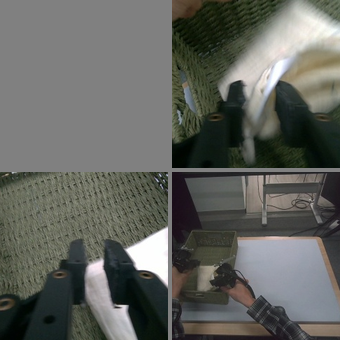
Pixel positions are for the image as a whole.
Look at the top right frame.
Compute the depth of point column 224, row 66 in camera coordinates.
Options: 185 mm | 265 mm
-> 265 mm
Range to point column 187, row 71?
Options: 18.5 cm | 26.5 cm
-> 18.5 cm
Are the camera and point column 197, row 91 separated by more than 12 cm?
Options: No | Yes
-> Yes
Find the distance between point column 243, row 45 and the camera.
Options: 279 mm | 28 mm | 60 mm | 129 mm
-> 279 mm
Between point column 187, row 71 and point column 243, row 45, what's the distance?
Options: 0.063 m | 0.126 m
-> 0.126 m
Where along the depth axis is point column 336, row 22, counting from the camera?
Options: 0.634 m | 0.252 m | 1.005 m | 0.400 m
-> 0.252 m
